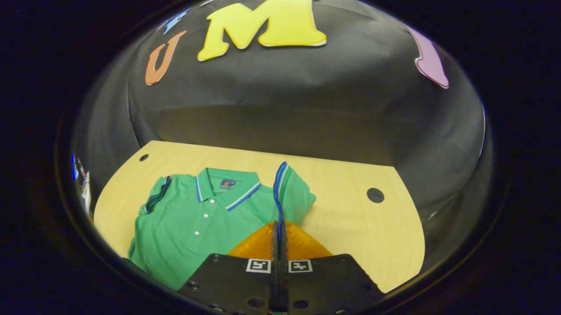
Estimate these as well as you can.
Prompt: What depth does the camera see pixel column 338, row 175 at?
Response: 353 mm

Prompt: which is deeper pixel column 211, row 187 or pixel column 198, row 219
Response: pixel column 211, row 187

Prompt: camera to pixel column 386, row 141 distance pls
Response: 307 mm

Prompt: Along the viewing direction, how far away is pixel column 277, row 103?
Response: 294 mm

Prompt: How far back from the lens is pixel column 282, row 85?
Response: 258 mm

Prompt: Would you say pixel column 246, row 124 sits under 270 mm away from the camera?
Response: no

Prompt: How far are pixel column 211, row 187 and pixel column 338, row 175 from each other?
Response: 326 mm

